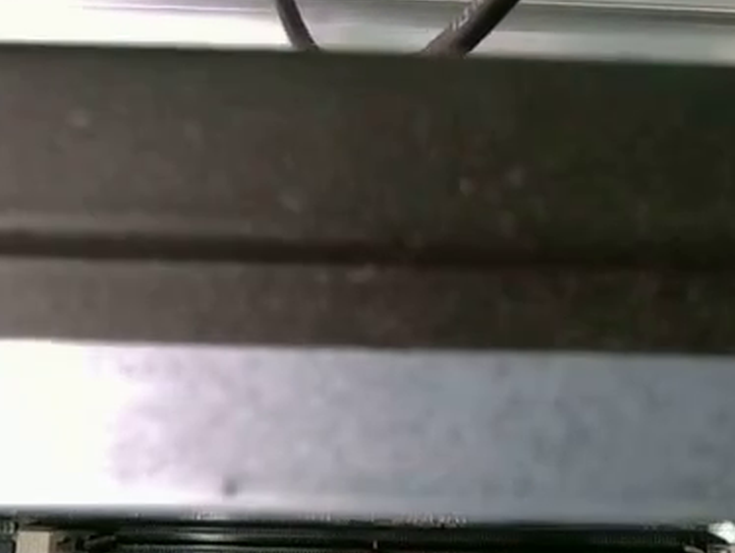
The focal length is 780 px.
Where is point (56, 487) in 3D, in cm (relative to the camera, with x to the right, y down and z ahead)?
(-1.2, 0.8, 3.2)

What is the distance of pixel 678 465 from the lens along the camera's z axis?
0.030 metres

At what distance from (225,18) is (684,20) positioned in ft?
0.432

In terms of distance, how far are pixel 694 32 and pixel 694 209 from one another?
218 mm

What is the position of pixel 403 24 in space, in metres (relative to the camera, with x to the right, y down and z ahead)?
(0.011, -0.071, 0.227)

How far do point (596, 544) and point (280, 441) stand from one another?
0.519 feet

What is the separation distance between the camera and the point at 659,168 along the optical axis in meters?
0.030

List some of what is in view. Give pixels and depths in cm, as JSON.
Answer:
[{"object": "case wall", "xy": [460, 197], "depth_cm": 3.1}]

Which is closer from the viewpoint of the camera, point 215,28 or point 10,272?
point 10,272

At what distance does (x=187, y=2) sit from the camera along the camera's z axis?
231 millimetres

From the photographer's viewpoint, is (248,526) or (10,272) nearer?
(10,272)

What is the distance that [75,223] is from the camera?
32 millimetres

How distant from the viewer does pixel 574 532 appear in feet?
0.559

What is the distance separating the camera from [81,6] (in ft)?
0.764

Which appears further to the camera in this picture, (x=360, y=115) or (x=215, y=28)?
(x=215, y=28)

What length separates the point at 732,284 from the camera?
31 mm

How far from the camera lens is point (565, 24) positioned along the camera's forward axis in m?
0.224
